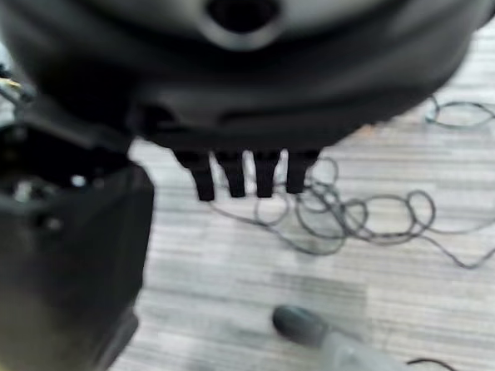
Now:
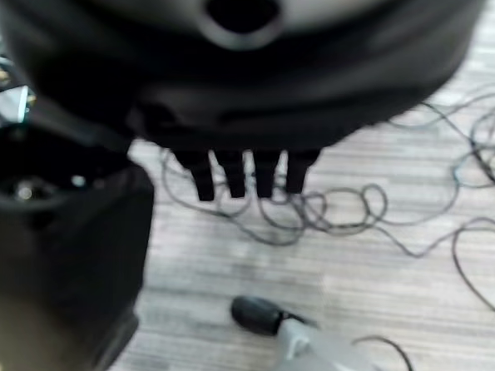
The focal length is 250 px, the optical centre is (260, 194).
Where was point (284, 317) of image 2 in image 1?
[329, 329]
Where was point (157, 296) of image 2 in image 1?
[200, 302]
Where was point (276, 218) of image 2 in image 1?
[315, 226]
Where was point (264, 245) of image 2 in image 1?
[304, 254]
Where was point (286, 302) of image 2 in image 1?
[328, 313]
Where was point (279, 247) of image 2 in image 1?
[320, 256]
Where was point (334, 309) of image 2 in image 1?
[379, 322]
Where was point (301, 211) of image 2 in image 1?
[341, 219]
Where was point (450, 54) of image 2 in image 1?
on the gripper
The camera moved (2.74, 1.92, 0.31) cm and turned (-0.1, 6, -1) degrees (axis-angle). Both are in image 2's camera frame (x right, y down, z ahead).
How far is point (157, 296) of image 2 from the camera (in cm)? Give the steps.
Match in image 1: (200, 302)
Lens distortion: small
With the camera's turn undone = (200, 302) rotated by (0.1, -6, 1) degrees = (170, 304)
Shift in x = 170 - 157 = 13 px
Pixels from centre = 170 - 260 = -90 px
Depth = (focal length · move right - pixels from centre · move ahead) / shift = (250 · 2.74 - (-90) · 0.31) / 13 = (685 - (-27.9)) / 13 = 712.9 / 13 = 54.8 cm
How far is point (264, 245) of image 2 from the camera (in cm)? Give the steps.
Match in image 1: (304, 254)
Lens distortion: small
With the camera's turn undone = (304, 254) rotated by (0.1, -6, 1) degrees = (276, 253)
Shift in x = 276 - 264 = 12 px
Pixels from centre = 276 - 260 = 16 px
Depth = (focal length · move right - pixels from centre · move ahead) / shift = (250 · 2.74 - 16 · 0.31) / 12 = (685 - 4.96) / 12 = 680.04 / 12 = 56.7 cm
